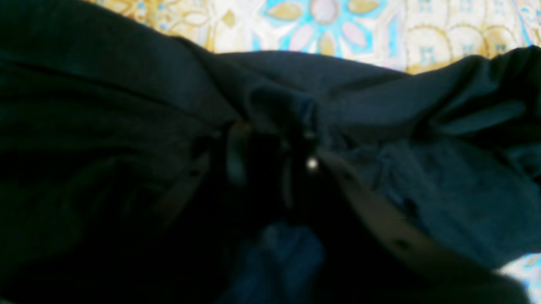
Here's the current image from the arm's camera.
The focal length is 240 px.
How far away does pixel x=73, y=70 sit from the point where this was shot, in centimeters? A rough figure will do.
It's 10cm away.
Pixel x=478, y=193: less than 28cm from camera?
yes
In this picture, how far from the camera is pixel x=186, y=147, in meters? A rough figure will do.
Estimated at 0.11m.
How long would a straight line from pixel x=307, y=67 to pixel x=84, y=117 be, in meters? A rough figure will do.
Straight line: 0.11m.
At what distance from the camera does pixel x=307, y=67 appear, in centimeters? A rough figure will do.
12cm.
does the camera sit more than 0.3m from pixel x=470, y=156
no
